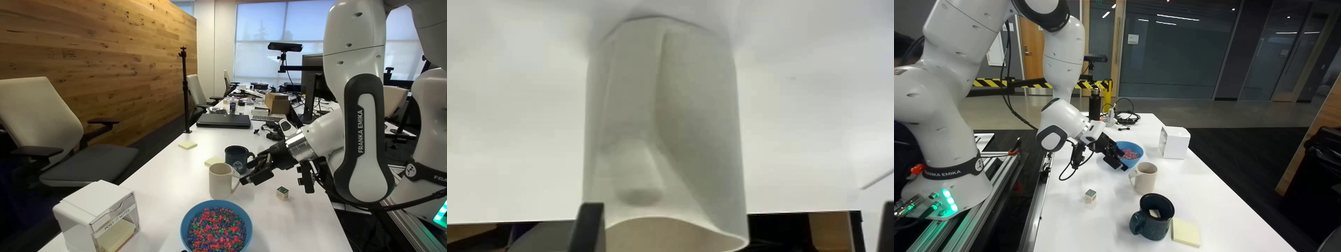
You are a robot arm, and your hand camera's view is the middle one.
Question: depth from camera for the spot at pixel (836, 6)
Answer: 24.6 cm

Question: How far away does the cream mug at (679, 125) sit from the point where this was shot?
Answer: 20.5 cm

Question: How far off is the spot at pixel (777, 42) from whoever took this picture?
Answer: 27.2 cm

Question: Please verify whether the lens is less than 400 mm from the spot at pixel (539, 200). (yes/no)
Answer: No

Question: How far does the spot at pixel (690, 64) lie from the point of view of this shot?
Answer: 23.0 cm

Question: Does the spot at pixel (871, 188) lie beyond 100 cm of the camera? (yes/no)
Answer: No

